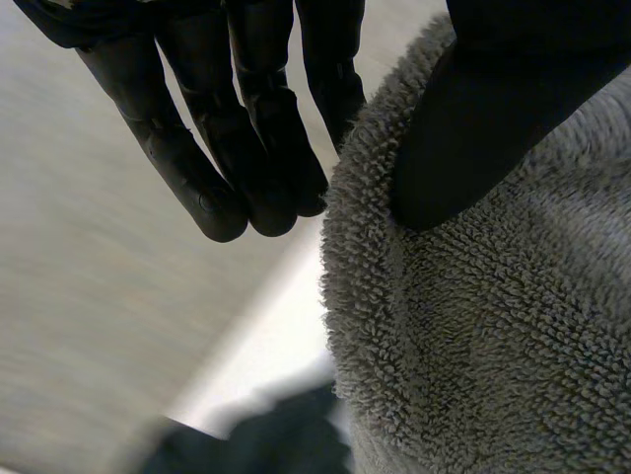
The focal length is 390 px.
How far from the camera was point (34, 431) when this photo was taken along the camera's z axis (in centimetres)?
49.8

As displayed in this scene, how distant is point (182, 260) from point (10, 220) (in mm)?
203

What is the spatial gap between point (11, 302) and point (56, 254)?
0.251ft

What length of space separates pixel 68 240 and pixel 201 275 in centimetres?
17.2

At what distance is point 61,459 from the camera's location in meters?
0.516

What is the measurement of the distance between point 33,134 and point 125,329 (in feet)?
0.874

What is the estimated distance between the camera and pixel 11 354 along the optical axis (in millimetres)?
477

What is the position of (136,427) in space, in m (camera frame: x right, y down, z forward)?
(-0.259, 0.269, 0.553)

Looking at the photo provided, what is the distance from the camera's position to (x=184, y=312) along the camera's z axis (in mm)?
556

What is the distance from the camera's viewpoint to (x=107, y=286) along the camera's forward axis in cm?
50.9

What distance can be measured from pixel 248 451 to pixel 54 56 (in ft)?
1.551

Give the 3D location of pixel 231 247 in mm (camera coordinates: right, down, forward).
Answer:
(-125, 10, 568)

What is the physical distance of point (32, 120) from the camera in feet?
1.455

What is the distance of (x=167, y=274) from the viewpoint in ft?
1.762

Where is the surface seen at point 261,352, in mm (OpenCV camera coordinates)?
(-74, 151, 522)

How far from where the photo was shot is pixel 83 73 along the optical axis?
18.00 inches

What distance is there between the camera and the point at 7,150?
17.31 inches

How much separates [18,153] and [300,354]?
1.322ft
